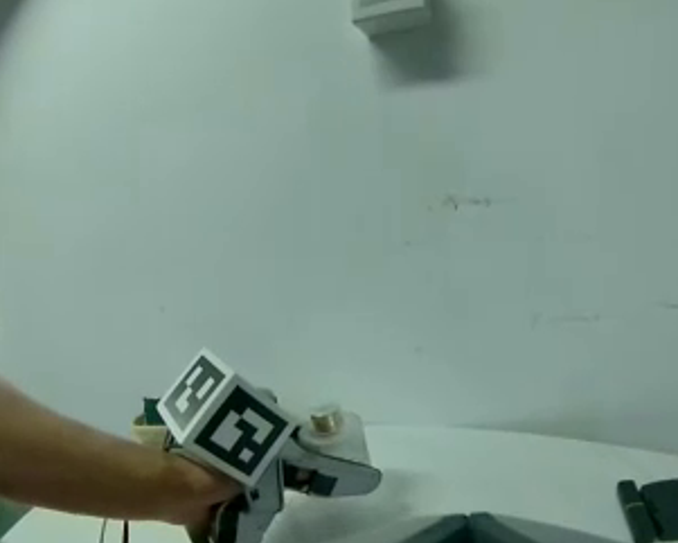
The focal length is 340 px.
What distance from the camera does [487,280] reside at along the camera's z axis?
388 millimetres

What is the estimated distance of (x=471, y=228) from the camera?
391mm

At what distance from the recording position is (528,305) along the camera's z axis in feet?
1.206

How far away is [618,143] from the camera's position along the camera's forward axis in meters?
0.296

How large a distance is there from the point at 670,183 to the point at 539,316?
0.228m

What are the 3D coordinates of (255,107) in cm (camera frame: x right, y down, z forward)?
(-12.8, -23.8, 51.3)

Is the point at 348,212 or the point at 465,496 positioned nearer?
the point at 465,496

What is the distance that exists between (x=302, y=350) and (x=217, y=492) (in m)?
0.295

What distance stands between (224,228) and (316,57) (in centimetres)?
28.2

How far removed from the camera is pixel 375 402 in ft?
1.604

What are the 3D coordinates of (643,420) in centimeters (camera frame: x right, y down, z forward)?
(39.4, 18.8, 29.9)

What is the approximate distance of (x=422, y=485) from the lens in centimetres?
33.8

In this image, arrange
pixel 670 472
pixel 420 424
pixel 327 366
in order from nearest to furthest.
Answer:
pixel 670 472 < pixel 420 424 < pixel 327 366

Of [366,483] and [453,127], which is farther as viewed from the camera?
[453,127]

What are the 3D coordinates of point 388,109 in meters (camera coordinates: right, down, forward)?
(0.052, -0.203, 0.422)

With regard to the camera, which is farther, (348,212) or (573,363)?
(348,212)

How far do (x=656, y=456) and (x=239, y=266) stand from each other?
65.2 centimetres

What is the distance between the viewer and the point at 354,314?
48.2 cm

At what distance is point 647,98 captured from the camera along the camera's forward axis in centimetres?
27.2

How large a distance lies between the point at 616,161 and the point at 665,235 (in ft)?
0.349

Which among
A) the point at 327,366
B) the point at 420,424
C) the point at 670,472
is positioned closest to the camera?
the point at 670,472

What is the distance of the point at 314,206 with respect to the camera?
0.487 meters

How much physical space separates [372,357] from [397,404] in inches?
3.18
